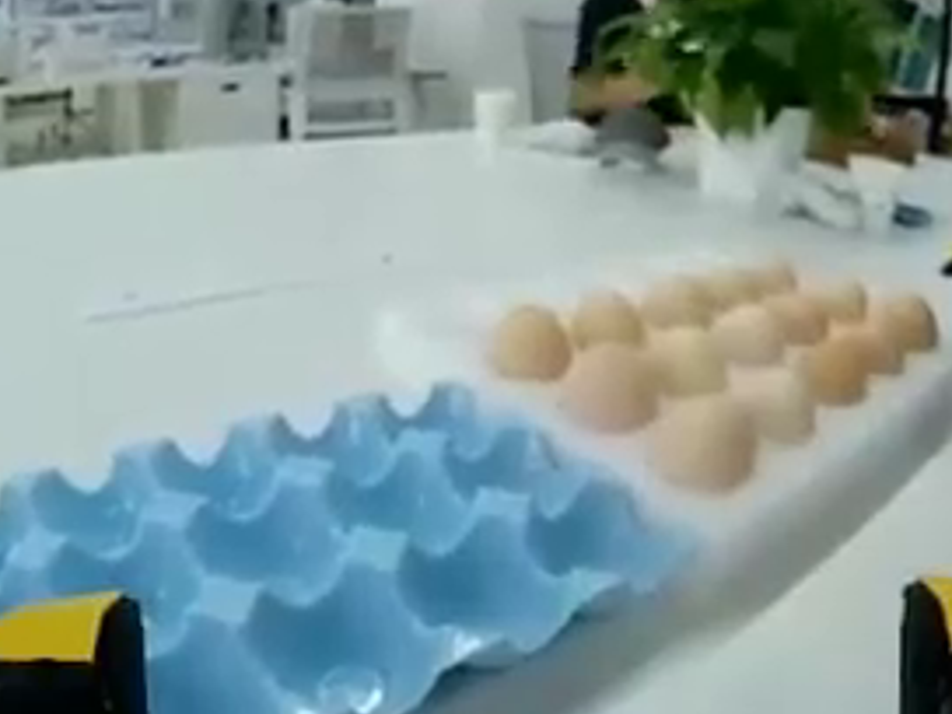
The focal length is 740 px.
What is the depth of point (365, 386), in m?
0.388
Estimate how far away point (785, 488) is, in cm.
26.3
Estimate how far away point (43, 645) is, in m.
0.079
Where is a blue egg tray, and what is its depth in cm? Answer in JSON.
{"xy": [358, 558], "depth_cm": 20.2}
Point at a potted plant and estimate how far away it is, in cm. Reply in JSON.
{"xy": [778, 57], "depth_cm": 75.4}
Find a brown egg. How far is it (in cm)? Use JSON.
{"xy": [607, 393], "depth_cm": 30.3}
